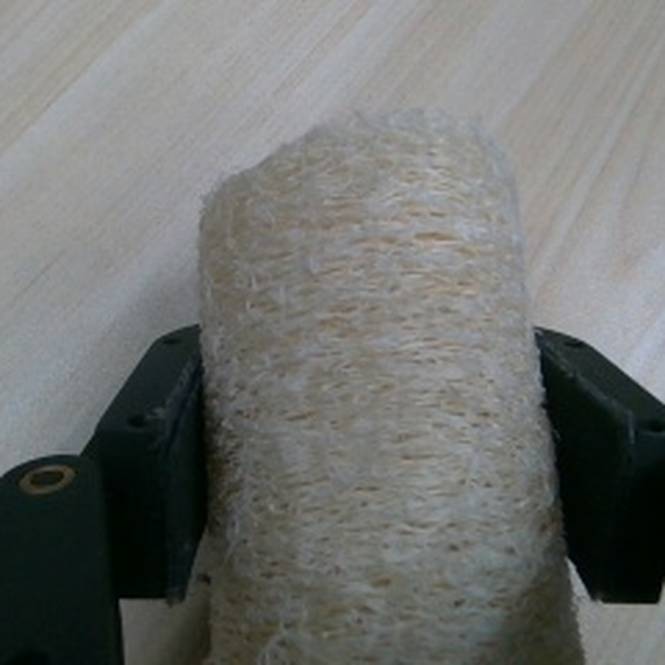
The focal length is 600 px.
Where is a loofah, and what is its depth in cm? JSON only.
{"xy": [389, 516], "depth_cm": 5.9}
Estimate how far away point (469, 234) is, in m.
0.07
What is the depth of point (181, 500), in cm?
7.3
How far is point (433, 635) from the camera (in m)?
0.06
